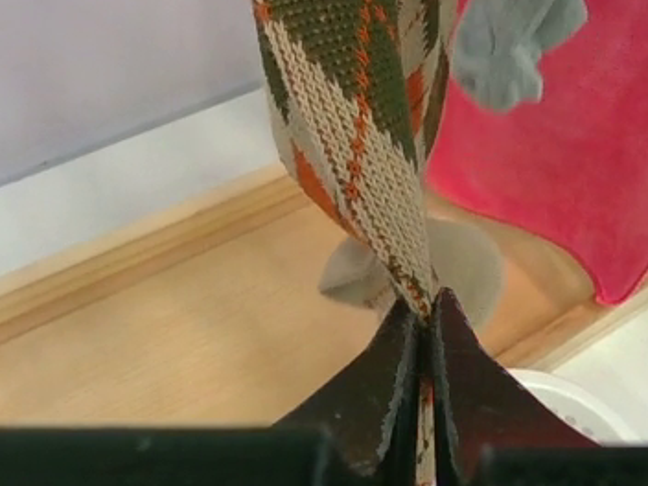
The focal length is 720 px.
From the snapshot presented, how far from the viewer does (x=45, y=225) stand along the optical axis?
0.60 m

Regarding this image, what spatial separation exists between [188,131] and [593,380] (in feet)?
1.32

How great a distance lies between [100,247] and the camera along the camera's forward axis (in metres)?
0.52

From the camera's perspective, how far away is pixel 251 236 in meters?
0.58

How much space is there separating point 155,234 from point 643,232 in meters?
0.33

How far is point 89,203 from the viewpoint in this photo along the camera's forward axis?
0.61 m

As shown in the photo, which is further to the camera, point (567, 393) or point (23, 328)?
point (23, 328)

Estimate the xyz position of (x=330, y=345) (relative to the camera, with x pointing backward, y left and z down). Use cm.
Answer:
(-51.9, -0.6, 7.2)

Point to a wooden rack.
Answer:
(107,341)

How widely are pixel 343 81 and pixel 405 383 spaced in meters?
0.06

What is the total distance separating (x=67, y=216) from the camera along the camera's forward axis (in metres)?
0.61

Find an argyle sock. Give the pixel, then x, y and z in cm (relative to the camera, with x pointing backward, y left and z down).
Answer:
(356, 10), at (-12.6, -0.6, -4.1)

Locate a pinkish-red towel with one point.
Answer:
(623, 102)

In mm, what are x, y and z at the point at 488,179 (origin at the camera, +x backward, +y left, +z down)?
(-525, -122, -47)

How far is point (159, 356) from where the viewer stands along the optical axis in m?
0.52

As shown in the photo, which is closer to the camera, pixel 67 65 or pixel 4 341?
pixel 4 341

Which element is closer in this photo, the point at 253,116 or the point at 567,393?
the point at 567,393

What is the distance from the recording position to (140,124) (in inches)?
26.61

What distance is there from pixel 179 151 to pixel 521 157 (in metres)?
0.30

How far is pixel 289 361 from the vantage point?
513 millimetres
